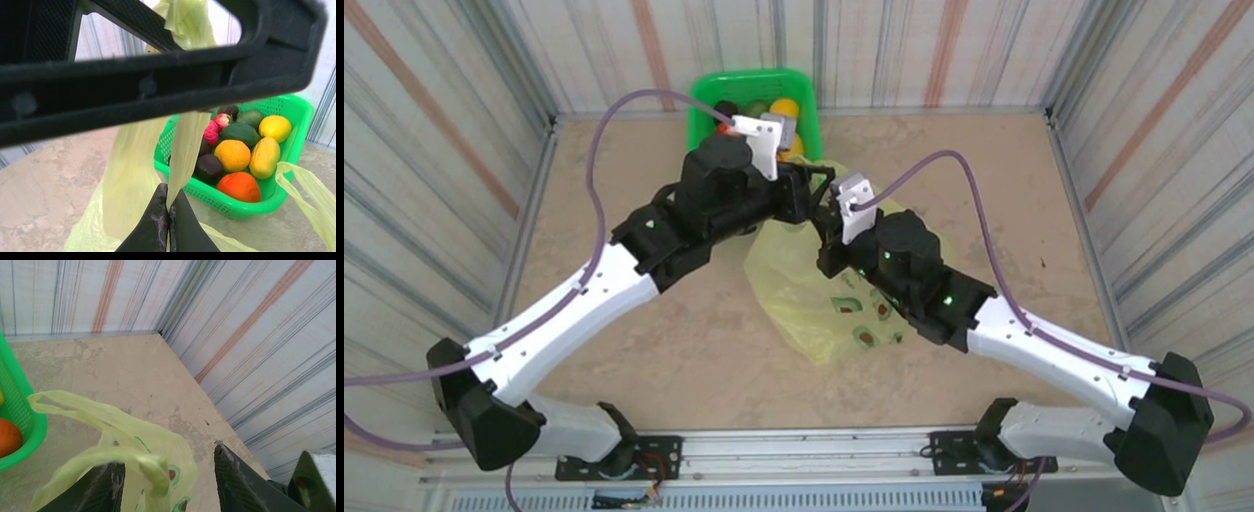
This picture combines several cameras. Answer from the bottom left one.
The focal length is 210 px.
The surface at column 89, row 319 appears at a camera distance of 0.63 m.
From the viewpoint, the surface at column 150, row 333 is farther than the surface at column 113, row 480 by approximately 0.74 m.
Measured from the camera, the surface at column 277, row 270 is 0.56 m away.
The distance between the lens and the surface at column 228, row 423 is 0.69 m.
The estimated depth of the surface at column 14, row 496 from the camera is 0.32 m.
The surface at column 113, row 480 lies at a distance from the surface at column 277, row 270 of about 0.68 m.
